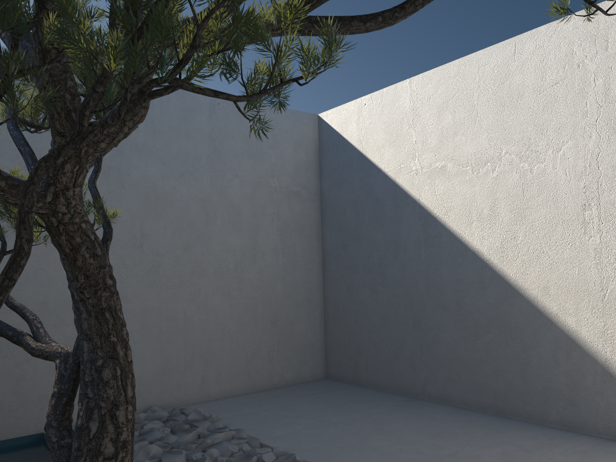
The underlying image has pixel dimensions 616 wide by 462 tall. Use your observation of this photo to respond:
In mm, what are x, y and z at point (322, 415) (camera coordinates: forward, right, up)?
(4064, 113, -1429)

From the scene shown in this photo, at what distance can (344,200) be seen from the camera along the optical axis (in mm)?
5323

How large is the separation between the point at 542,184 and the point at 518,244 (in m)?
0.45

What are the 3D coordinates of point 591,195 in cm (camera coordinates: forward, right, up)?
(346, 182, 23)

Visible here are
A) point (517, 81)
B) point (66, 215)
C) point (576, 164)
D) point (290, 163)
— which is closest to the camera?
point (66, 215)

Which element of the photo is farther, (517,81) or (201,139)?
(201,139)

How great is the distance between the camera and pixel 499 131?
401cm

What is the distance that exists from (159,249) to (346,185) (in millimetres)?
1911

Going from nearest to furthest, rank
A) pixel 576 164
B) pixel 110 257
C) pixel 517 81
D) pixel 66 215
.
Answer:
1. pixel 66 215
2. pixel 576 164
3. pixel 517 81
4. pixel 110 257

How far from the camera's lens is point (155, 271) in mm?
4456

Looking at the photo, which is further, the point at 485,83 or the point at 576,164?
the point at 485,83

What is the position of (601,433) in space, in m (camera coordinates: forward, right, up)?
(3.34, 1.88, -1.30)

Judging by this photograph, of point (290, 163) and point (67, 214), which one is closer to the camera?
point (67, 214)

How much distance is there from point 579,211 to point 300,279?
2698 millimetres

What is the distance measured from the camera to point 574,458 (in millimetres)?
2987

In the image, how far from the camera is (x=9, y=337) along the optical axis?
1552 millimetres

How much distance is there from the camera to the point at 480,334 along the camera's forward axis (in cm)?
406

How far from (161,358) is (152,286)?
608mm

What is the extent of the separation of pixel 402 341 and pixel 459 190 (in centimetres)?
141

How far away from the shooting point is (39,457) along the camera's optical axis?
342cm

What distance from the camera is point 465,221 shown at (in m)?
4.20

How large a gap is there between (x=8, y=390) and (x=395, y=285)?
316cm

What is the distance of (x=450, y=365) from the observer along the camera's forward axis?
4.26 m
